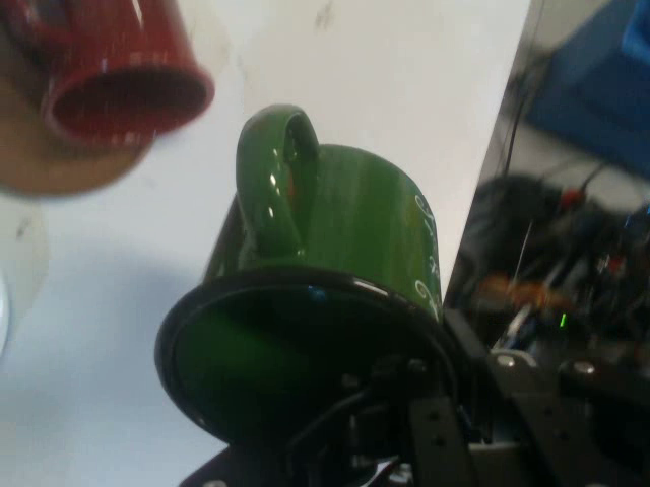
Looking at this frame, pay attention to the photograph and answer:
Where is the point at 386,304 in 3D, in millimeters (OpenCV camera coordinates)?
(14, 15, 146)

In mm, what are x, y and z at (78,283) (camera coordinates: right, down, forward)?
(-174, 29, 436)

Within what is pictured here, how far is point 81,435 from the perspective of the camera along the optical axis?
42.3 cm

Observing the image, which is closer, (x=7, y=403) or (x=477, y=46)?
(x=7, y=403)

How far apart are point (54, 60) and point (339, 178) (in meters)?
0.233

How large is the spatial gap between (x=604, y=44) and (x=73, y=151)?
3.653 ft

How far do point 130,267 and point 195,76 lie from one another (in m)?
0.148

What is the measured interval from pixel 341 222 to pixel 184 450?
321mm

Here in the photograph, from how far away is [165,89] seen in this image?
41.2cm

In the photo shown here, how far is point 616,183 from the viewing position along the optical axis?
1495mm

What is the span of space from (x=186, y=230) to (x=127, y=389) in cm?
11.8

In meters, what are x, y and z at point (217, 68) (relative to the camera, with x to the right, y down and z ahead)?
(-0.082, -0.133, 0.469)

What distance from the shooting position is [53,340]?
429mm

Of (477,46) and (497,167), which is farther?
(497,167)

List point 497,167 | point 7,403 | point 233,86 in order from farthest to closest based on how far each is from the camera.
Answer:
point 497,167 → point 233,86 → point 7,403

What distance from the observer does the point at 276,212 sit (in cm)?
14.4

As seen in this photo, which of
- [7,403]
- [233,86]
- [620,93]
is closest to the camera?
[7,403]

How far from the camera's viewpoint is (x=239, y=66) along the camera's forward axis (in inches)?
18.54

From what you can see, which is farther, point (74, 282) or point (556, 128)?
point (556, 128)

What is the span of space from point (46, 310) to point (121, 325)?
52 millimetres

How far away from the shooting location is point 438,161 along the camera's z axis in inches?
18.78

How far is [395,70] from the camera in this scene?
1.588 feet

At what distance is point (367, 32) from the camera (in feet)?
1.595
